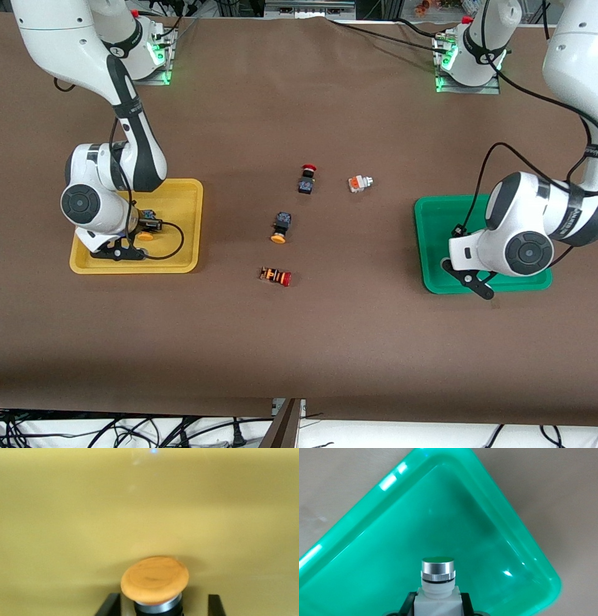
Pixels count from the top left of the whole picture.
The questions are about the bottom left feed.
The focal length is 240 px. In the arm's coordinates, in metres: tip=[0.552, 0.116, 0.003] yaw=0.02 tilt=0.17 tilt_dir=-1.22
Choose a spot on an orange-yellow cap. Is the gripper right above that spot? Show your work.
Orange-yellow cap: at (155, 579)
Spot straight below the gripper: (166, 607)
Error right in the image: about -0.005 m
Error up in the image: about 0.030 m
Image right, in the arm's axes = (cos(yaw), sin(yaw)) = (cos(0.02), sin(0.02)) = (1.000, 0.020)
Image up, in the arm's axes = (-sin(yaw), cos(yaw)) = (-0.020, 1.000)
Move = error right * image right + error up * image up = -0.005 * (1.000, 0.020) + 0.030 * (-0.020, 1.000) = (-0.006, 0.030) m
Target = tip + move = (0.552, 0.116) + (-0.006, 0.030) = (0.546, 0.146) m
Distance to move = sqrt((-0.006)^2 + 0.030^2) = 0.031 m
Lined up (within 0.02 m)? 0.031 >= 0.02, so no
